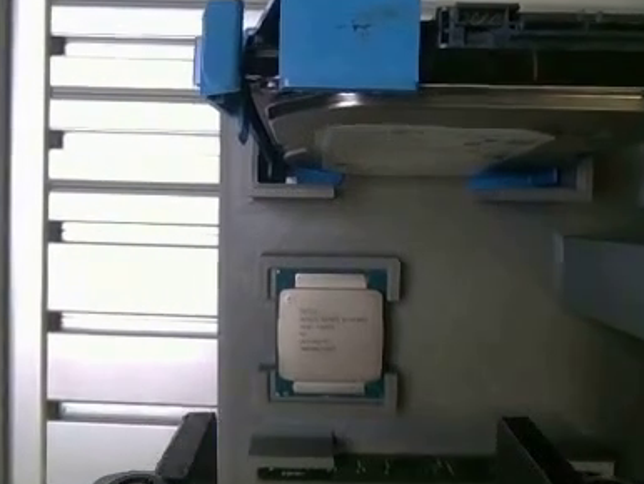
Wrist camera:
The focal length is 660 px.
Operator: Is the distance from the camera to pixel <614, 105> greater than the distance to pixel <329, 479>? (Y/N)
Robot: N.
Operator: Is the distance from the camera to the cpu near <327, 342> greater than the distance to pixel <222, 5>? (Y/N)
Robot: Y.
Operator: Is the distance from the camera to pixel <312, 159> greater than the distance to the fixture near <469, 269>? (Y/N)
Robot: N.
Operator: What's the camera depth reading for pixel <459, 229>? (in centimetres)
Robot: I'd estimate 27.6 centimetres.
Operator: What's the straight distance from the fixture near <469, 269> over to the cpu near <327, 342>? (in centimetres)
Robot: It comes to 6.7 centimetres.
